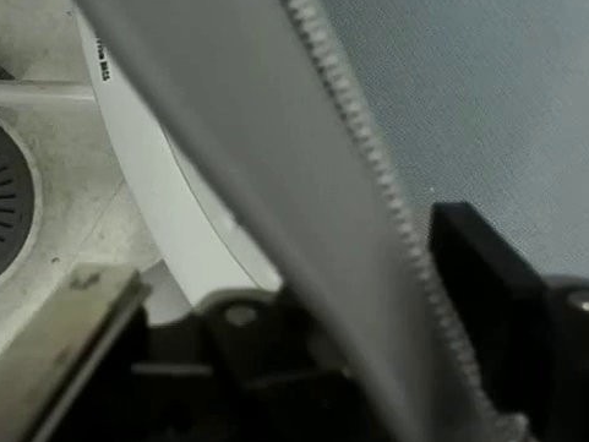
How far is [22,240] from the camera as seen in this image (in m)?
1.030

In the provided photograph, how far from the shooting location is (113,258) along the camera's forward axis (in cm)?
106.2

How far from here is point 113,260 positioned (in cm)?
106.3

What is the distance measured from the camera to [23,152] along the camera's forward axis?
1036mm

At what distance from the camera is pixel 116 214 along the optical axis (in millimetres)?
1067

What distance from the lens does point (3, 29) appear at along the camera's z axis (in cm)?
104.4

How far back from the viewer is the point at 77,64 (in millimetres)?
1064

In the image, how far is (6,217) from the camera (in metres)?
1.026

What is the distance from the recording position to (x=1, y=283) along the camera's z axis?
1.022 metres
